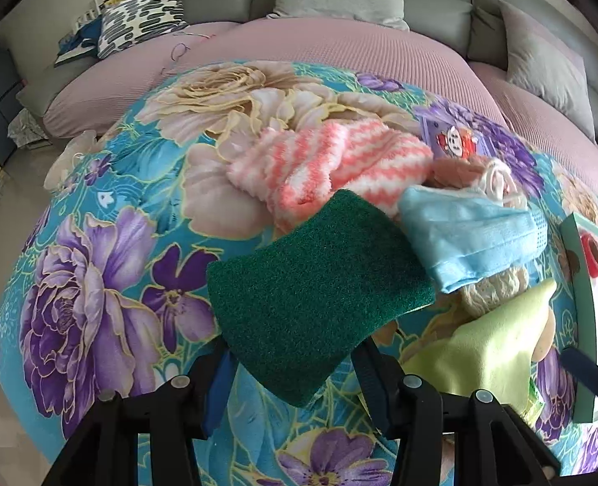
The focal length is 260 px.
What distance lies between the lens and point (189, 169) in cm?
21.2

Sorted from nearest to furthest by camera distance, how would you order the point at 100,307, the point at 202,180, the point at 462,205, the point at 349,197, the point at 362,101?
the point at 462,205, the point at 349,197, the point at 100,307, the point at 202,180, the point at 362,101

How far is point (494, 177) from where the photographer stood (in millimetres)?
128

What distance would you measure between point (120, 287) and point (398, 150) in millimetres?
246

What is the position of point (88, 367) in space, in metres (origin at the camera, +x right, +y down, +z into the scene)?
(-0.162, 0.090, 0.129)

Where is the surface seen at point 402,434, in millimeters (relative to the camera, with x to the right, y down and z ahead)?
(33, 58, 59)

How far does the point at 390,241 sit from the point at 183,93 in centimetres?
33.8

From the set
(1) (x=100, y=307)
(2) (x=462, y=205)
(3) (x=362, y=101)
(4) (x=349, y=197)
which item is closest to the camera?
(2) (x=462, y=205)

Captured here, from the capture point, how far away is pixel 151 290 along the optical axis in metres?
0.163

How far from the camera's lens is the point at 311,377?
0.314 feet

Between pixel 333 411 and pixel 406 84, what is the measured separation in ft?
1.352

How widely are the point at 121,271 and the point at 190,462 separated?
0.177 meters

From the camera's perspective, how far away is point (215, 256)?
0.174m

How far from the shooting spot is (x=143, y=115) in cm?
27.0

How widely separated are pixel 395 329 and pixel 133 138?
332 mm

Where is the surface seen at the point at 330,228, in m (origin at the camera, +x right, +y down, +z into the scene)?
(0.015, -0.007, 0.121)

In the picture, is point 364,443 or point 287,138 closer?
point 364,443

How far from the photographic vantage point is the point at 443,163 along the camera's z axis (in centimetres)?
17.4

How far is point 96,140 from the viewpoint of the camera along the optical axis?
1.963 ft

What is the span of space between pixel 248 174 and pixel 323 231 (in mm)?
97

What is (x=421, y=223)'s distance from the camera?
10.7 centimetres

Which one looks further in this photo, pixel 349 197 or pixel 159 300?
pixel 159 300

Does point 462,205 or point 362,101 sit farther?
point 362,101
